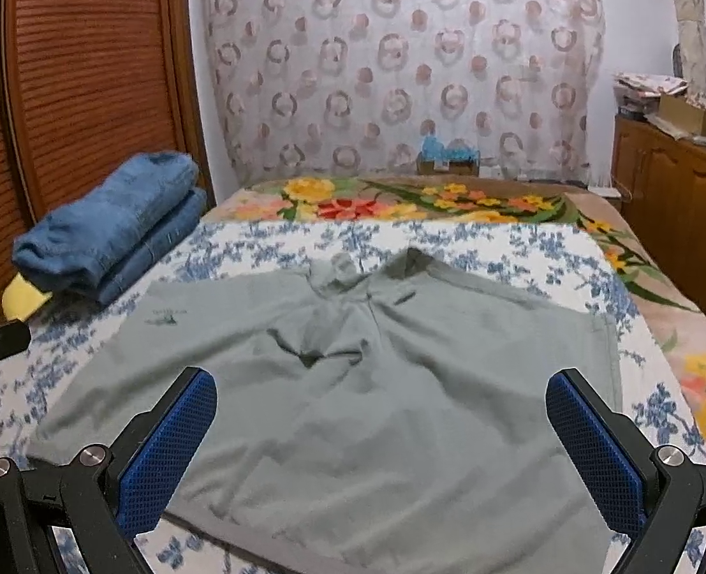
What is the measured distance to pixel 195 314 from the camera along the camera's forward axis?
14.91 inches

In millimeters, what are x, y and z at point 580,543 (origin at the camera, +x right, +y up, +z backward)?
(114, -137, -155)

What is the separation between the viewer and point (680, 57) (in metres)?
1.271

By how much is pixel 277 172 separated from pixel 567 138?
164.8cm

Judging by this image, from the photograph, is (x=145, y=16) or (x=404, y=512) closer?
(x=404, y=512)

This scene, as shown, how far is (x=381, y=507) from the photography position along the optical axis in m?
0.200

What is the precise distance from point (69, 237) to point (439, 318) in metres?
0.405

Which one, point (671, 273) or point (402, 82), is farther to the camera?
point (402, 82)

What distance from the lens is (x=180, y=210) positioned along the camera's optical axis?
520mm

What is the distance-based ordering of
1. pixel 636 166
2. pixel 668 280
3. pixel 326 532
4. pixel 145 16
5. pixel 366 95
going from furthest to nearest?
pixel 366 95
pixel 636 166
pixel 145 16
pixel 668 280
pixel 326 532

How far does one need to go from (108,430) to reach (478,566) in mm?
264

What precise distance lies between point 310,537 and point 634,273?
0.791m

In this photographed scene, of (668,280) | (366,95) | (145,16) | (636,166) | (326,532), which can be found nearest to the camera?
(326,532)

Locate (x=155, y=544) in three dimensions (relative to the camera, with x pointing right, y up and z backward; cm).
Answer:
(-11.5, -14.9, -17.8)

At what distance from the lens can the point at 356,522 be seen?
193 mm

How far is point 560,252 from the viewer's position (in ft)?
1.363

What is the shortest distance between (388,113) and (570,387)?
2.117 m

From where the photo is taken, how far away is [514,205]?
1.243 metres

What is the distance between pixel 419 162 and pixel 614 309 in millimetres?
1842

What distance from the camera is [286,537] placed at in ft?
0.610

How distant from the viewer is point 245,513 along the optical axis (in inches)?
7.88

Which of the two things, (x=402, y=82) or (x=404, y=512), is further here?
(x=402, y=82)

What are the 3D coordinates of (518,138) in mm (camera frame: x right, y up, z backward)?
(860, 770, -1888)
